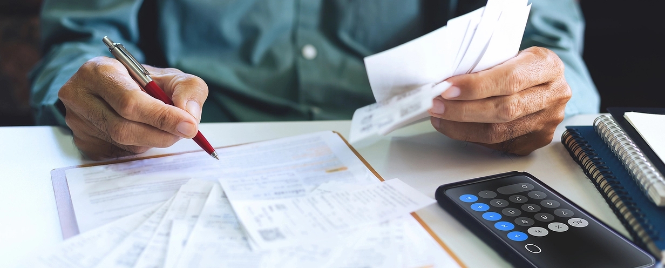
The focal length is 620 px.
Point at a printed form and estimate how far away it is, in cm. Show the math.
Location: (236, 161)
Edge pixels: (71, 195), (353, 153)
Size in the image = √((353 - 71)² + (195 - 153)²) = 285 px
Actual size ≈ 20.1 cm
Distance = focal length · actual size / size in the image = 620 · 20.1 / 285 = 43.7 cm
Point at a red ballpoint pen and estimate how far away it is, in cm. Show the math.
Location: (149, 84)
Edge pixels: (104, 37), (218, 159)
Size in the image = √((218 - 104)² + (159 - 37)²) = 167 px
Actual size ≈ 12.2 cm
Distance = focal length · actual size / size in the image = 620 · 12.2 / 167 = 45.3 cm
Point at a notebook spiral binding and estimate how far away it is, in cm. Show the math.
Location: (609, 187)
Edge pixels: (567, 130), (647, 246)
Size in the image = √((647 - 567)² + (246 - 130)²) = 141 px
Actual size ≈ 9.3 cm
Distance = focal length · actual size / size in the image = 620 · 9.3 / 141 = 40.9 cm
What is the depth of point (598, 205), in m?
0.402
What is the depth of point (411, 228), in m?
0.359
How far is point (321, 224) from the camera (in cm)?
35.5
